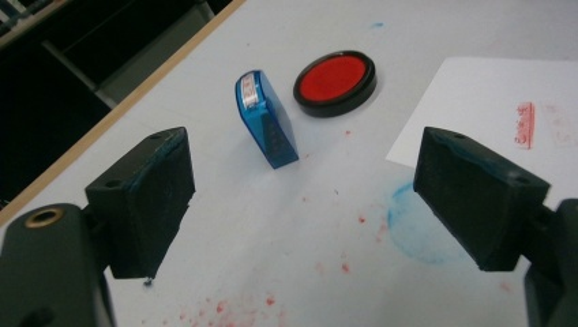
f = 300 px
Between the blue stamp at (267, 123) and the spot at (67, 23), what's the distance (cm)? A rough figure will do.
Approx. 157 cm
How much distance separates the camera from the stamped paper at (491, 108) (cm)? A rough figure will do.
Approx. 18 cm
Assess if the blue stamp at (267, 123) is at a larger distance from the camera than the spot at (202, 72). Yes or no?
No
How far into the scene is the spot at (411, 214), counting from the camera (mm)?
Approx. 162 mm
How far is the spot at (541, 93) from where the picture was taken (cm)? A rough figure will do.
Approx. 17 cm
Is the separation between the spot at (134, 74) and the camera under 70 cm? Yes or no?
No
